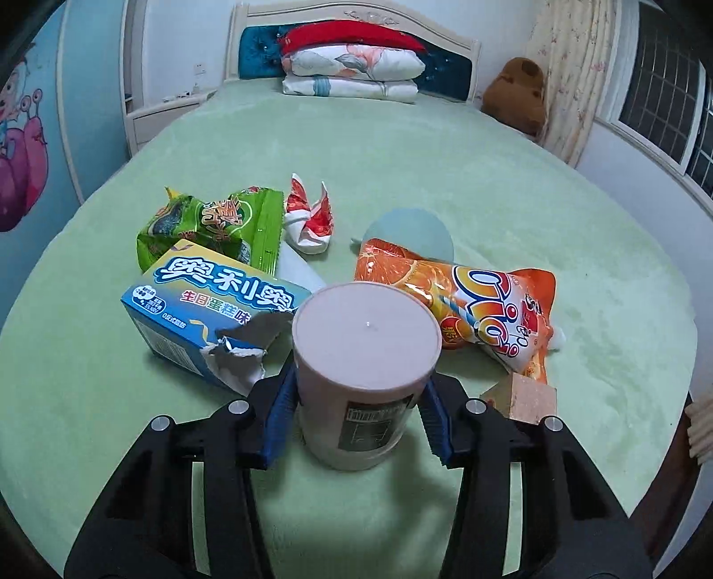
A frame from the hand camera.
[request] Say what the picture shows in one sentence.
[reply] The picture shows a gripper grasping a pale cylindrical container among snack packages on a green-covered bed in a bedroom.
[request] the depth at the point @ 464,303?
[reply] It's roughly 13.4 centimeters from the lens.
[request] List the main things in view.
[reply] Gripper, pale container, snack packages, blue box, wooden block, bed, folded bedding, plush toy, curtain, window
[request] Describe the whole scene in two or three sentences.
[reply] A black gripper holds a pale cylindrical container above a bed with a light green cover, where snack packages and other small items are scattered. Folded bedding is stacked near the blue headboard at the far end. A brown plush toy, a patterned curtain and a window are on the right.
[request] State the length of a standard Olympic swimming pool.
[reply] 50 metres
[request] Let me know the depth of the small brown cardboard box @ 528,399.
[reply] Depth: 11.1 centimeters.
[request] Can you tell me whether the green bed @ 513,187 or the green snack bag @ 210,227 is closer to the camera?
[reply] The green snack bag is nearer the lens.
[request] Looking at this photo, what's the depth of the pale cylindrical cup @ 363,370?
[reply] Close to 7.3 centimeters.
